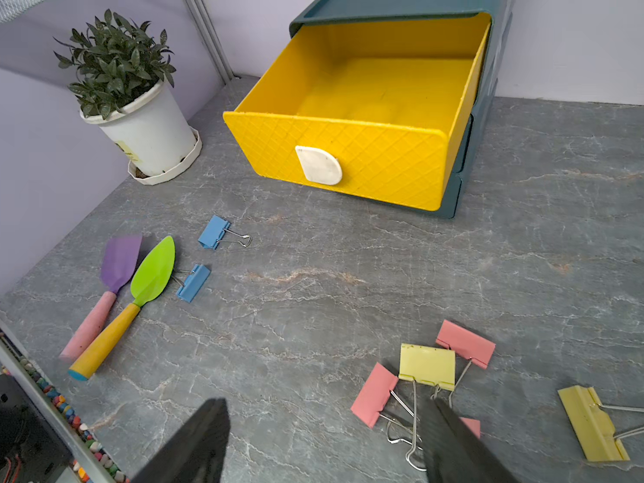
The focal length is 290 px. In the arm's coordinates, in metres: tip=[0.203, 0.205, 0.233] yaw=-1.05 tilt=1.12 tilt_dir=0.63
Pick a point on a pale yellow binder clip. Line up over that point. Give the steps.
Pale yellow binder clip: pixel (594, 427)
Going straight down, the gripper lands at: (375, 464)
Offset right in the image ≈ 0.178 m
Offset up in the image ≈ 0.021 m
Image right, in the arm's axes = (cos(yaw), sin(yaw)) = (cos(-1.05), sin(-1.05)) = (0.498, -0.867)
Image up, in the arm's axes = (-sin(yaw), cos(yaw)) = (0.867, 0.498)
Move = offset right × image right + offset up × image up = 0.178 × (0.498, -0.867) + 0.021 × (0.867, 0.498) = (0.107, -0.144) m
Goal = tip + move = (0.203, 0.205) + (0.107, -0.144) = (0.310, 0.061) m
Length of the move = √(0.107² + (-0.144)²) = 0.179 m
Lined up already (within 0.02 m)? 0.179 ≥ 0.02, so no
